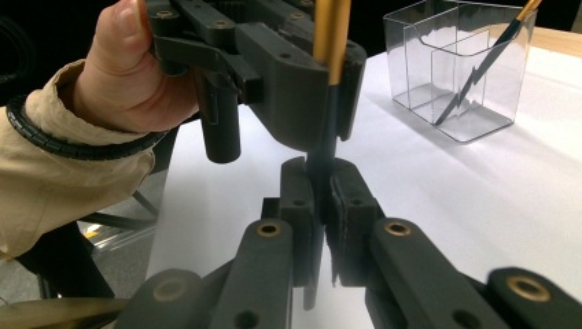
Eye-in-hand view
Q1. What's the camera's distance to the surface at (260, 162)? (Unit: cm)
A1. About 34.7 cm.

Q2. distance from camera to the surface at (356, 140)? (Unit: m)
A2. About 0.328 m.

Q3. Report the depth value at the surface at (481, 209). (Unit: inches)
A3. About 8.6 in.

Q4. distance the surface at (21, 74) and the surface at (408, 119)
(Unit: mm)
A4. About 1125 mm.

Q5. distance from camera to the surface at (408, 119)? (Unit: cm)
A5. About 32.9 cm.

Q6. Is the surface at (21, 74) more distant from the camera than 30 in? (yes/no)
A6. Yes.

